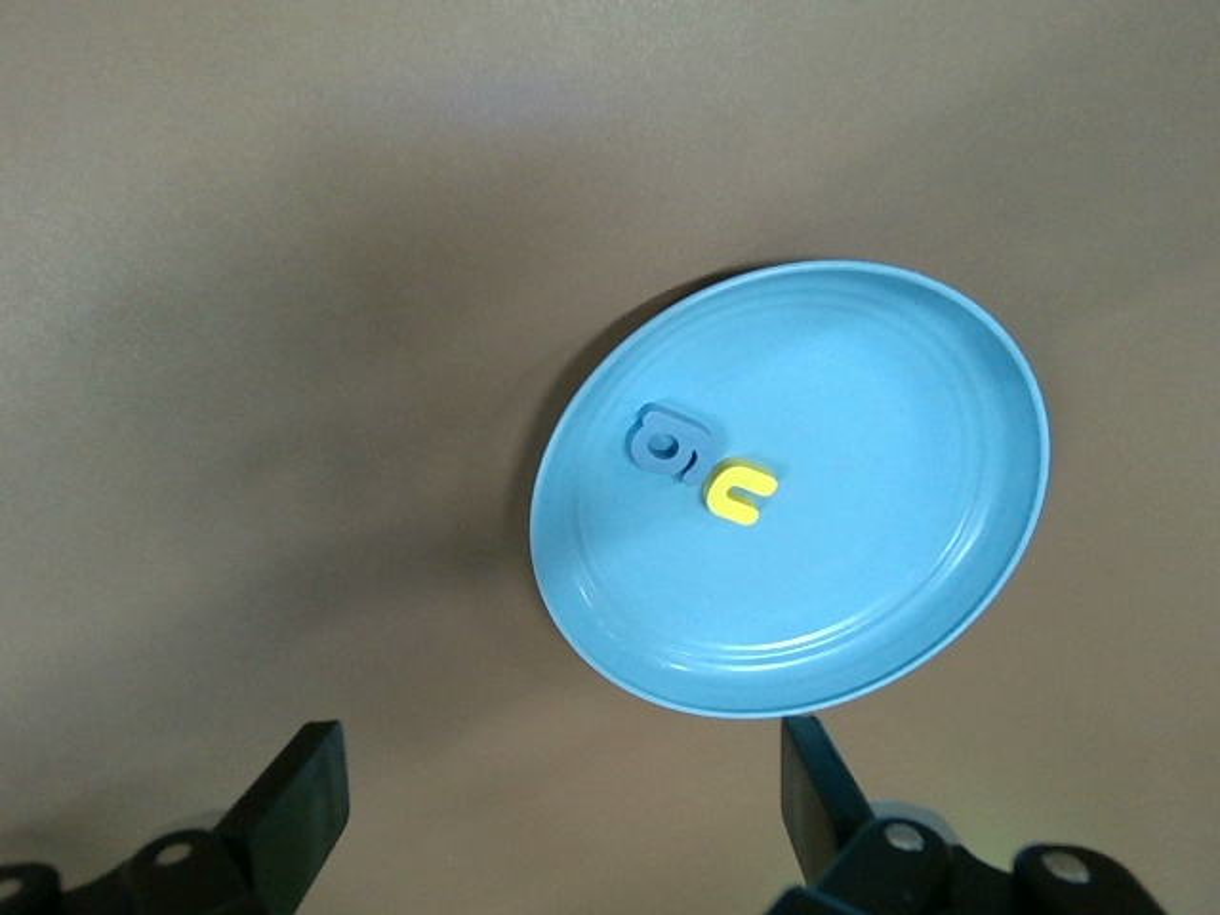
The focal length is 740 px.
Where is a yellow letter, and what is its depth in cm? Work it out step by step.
Pixel: (742, 492)
Endpoints: (724, 519), (751, 466)
Apparent size = sqrt((751 - 724)^2 + (519 - 466)^2) = 59 px
Physical size ≈ 2.3 cm
Depth = focal length * physical size / apparent size = 740 * 2.3 / 59 = 28.8 cm
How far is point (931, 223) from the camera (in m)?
0.254
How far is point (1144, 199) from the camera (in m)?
0.257
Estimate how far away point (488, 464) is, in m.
0.280
